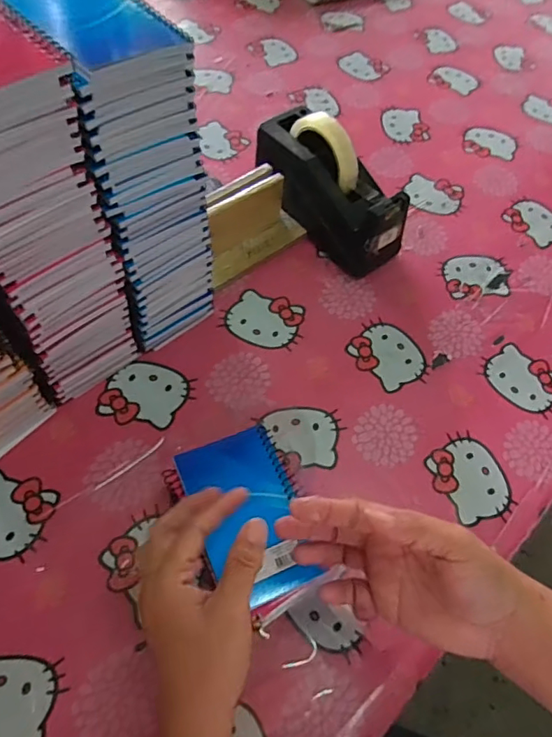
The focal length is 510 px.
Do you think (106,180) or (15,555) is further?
(15,555)

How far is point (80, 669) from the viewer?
39.7 centimetres

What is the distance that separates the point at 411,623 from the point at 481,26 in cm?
106.3

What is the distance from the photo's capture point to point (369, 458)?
1.670ft

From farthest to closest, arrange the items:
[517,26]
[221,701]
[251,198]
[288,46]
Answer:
1. [517,26]
2. [288,46]
3. [251,198]
4. [221,701]

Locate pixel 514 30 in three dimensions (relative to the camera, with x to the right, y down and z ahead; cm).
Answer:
(45.1, -63.8, 97.0)

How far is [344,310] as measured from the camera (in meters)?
0.595

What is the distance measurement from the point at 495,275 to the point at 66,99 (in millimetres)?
523

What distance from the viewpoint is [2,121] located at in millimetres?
287

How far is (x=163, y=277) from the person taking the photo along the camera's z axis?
48.3 centimetres

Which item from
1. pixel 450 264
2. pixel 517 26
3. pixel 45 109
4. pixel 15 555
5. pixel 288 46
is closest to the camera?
pixel 45 109

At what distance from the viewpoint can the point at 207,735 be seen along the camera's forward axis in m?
0.253

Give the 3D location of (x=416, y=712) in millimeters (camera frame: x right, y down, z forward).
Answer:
(299, 734, 1098)

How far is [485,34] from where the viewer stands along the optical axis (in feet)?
3.104

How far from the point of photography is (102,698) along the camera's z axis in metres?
0.390

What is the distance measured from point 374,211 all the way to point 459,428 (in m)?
0.243

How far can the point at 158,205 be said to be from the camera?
0.428 m

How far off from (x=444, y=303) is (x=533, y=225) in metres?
0.203

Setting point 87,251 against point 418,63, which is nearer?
point 87,251

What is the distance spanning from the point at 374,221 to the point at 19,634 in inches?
20.05

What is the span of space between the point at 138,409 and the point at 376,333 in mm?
273

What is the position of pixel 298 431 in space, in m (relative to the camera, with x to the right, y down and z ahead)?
(0.022, 0.063, 0.512)
